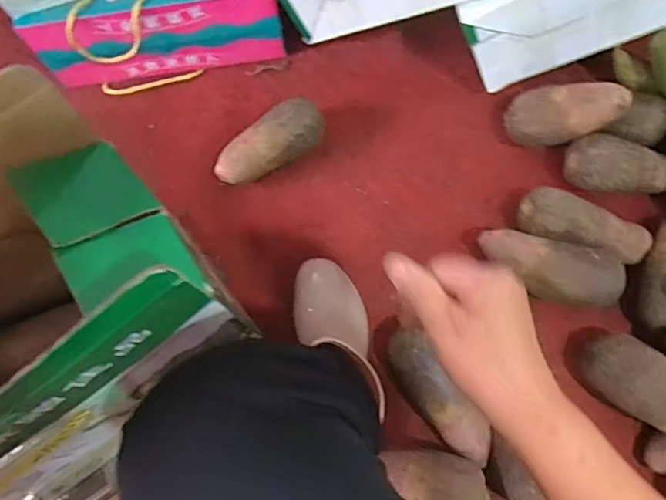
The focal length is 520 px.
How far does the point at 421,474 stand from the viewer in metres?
0.580

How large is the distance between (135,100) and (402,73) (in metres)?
0.410

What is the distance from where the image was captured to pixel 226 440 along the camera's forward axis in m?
0.268

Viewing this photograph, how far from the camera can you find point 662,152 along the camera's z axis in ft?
2.350

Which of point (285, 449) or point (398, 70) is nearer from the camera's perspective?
point (285, 449)

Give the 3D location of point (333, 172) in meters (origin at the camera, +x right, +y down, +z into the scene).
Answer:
(0.001, -0.111, 0.746)

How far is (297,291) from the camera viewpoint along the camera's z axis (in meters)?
0.655

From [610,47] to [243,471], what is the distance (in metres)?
0.693

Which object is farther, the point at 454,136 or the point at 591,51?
the point at 454,136

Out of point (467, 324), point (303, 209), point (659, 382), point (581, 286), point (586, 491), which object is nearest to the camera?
point (586, 491)

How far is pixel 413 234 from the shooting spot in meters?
0.731

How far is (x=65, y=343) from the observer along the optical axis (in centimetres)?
23.2

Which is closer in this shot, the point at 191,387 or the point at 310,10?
the point at 191,387

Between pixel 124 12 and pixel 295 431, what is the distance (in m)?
0.636

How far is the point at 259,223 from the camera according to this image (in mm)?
710

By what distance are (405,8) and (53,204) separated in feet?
1.598

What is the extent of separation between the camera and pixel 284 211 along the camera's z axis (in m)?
0.720

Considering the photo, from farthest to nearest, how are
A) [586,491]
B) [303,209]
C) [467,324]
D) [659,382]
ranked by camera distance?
1. [303,209]
2. [659,382]
3. [467,324]
4. [586,491]

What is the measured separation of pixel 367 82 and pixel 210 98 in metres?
0.237

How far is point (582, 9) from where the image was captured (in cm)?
62.1

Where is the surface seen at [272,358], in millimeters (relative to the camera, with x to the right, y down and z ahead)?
(-33, 59, 285)

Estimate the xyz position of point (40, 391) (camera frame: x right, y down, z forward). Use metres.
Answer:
(-0.142, 0.069, 0.254)

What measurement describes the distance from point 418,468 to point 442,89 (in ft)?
1.752
